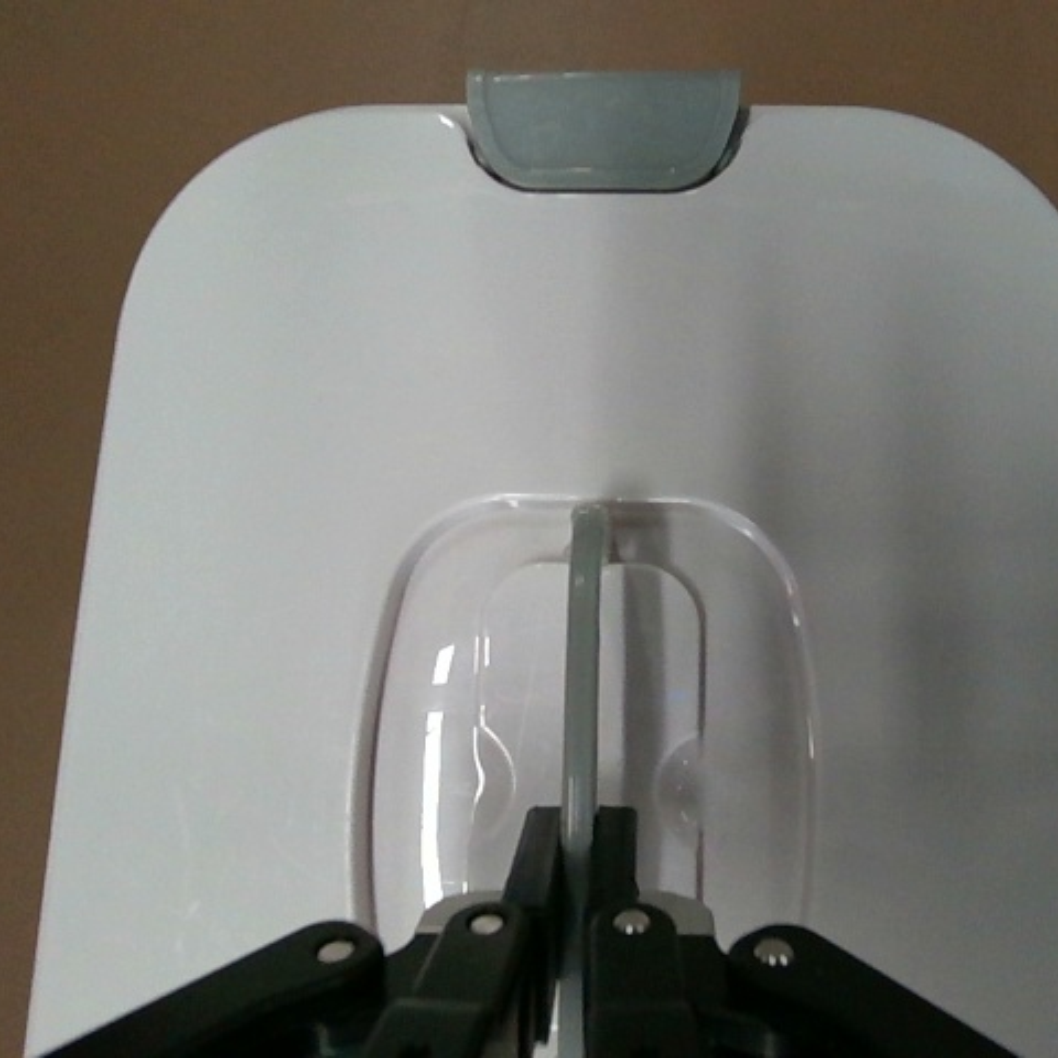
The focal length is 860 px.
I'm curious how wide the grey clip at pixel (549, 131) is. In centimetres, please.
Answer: 2.6
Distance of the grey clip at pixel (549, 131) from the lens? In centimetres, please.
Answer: 20.3
